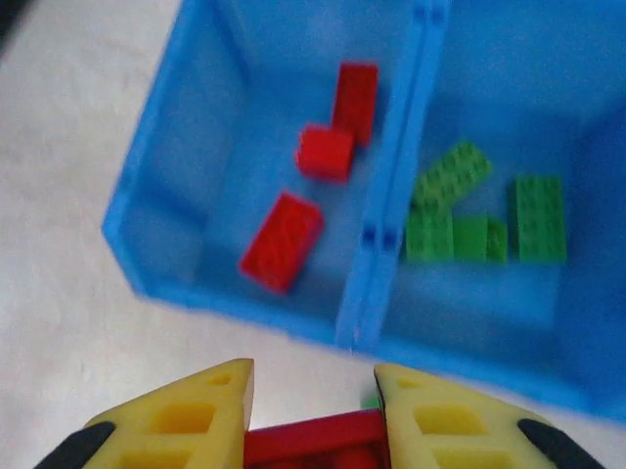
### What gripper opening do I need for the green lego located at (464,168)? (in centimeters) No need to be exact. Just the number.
3

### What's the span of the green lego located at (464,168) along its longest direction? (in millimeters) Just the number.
64

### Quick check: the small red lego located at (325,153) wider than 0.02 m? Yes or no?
Yes

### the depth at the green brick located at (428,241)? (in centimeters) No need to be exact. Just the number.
26

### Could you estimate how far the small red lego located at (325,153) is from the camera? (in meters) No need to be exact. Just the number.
0.29

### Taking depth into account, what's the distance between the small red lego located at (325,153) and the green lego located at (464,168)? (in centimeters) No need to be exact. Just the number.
11

